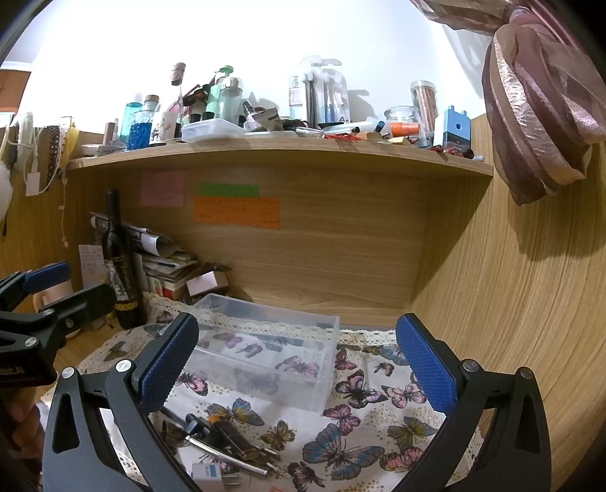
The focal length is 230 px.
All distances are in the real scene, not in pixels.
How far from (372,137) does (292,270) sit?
0.341m

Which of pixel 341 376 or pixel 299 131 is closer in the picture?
pixel 299 131

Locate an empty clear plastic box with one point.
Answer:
[265,356]

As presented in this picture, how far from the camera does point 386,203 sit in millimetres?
452

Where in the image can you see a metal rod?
(223,455)

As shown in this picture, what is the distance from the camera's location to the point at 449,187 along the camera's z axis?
34.2 centimetres

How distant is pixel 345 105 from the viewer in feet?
1.266

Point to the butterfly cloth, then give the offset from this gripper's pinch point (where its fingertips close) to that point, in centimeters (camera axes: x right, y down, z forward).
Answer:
(364, 428), offset (8.8, 19.9, 10.5)

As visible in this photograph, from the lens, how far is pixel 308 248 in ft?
1.637

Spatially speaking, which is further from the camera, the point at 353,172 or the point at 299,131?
the point at 353,172

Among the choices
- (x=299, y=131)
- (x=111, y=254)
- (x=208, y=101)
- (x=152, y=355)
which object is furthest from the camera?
(x=208, y=101)

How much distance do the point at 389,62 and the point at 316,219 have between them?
0.429m

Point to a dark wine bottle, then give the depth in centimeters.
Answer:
(121, 265), 35.9 centimeters

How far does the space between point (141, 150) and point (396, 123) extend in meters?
0.360

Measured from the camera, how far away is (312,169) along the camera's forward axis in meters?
0.453

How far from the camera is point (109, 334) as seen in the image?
0.353 metres

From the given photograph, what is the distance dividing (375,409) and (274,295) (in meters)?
0.338

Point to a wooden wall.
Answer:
(530, 303)

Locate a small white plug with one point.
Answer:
(212, 475)

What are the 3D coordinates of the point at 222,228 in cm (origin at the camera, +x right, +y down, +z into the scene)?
(-17.1, -5.0, 51.1)

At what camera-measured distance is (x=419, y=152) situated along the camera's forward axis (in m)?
0.228

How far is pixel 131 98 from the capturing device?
0.339 meters

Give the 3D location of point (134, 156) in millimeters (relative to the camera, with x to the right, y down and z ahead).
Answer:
(-244, -142, 267)
